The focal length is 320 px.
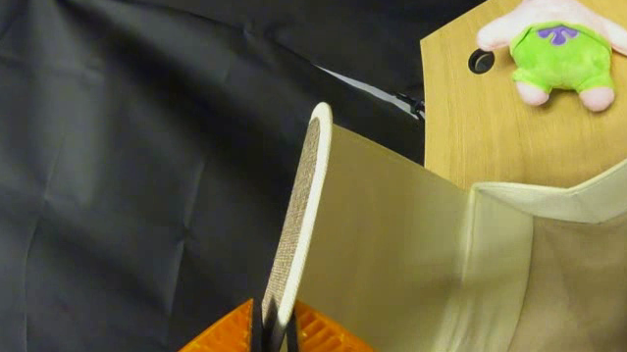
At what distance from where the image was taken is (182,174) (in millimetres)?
715

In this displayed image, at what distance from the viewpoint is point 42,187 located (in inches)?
23.55

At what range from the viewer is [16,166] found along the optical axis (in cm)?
56.7

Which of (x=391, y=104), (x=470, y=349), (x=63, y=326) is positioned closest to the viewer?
(x=470, y=349)

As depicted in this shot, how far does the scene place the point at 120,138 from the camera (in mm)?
669

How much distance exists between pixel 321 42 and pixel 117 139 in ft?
2.051

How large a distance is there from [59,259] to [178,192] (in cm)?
37.5

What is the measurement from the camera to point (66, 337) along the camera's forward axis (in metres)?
0.545

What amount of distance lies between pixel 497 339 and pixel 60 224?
0.891 metres

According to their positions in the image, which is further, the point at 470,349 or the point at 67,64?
the point at 67,64

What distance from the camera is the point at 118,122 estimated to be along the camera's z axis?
2.200ft

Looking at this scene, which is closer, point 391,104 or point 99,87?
point 99,87

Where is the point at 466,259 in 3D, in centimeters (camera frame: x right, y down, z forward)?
(13.4, 8.2, 24.9)

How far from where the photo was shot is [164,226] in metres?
0.687

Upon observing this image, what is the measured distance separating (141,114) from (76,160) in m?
0.216

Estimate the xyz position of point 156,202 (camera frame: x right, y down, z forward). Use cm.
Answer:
(-36.4, 7.4, 68.7)

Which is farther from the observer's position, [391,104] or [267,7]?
[391,104]

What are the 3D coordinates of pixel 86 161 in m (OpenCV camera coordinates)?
(-0.542, -0.038, 0.638)

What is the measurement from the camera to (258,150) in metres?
0.802

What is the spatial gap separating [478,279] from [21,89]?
3.518 ft

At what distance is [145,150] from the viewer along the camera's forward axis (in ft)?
2.262

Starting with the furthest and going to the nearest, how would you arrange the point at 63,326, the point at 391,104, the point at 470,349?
1. the point at 391,104
2. the point at 63,326
3. the point at 470,349

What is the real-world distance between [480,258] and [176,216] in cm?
64.8
